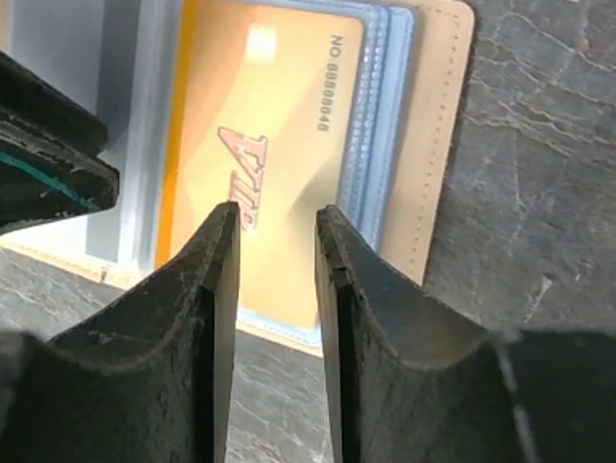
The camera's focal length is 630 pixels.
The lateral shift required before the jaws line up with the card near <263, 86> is 0.3 centimetres left.
